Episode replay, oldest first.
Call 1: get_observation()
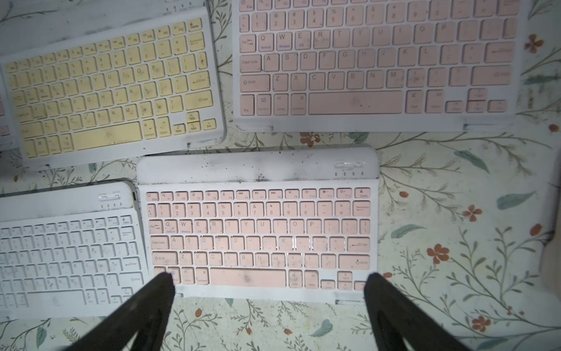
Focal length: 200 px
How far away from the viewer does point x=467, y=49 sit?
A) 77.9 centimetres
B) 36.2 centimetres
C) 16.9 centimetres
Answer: C) 16.9 centimetres
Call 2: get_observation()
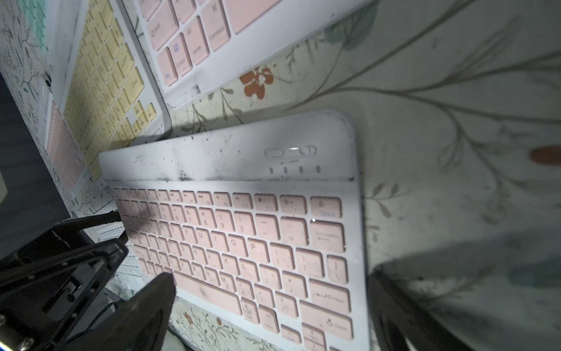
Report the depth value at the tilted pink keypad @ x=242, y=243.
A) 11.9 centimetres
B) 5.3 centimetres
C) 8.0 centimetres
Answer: A) 11.9 centimetres
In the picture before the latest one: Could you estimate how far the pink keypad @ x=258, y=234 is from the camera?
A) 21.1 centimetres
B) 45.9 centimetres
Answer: A) 21.1 centimetres
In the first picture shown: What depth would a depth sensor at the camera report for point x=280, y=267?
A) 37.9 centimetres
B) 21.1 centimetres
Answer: B) 21.1 centimetres
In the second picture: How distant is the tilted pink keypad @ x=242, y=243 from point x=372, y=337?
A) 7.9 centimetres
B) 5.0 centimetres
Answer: A) 7.9 centimetres
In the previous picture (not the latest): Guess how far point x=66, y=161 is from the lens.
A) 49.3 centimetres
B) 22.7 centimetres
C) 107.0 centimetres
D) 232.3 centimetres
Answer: B) 22.7 centimetres
